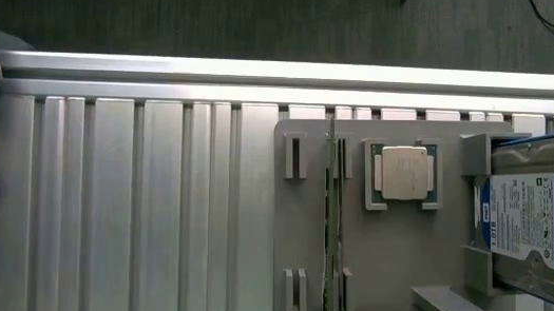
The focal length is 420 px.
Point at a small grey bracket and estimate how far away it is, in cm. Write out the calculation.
Pixel: (294, 139)
Edges: (295, 133), (295, 178)
Apparent span = 178 - 133 = 45 px
Physical span ≈ 3.7 cm
Distance = focal length · physical span / apparent span = 420 · 3.7 / 45 = 34.5 cm
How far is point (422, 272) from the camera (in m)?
0.35
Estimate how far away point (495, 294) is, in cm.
31.4
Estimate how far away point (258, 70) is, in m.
0.35
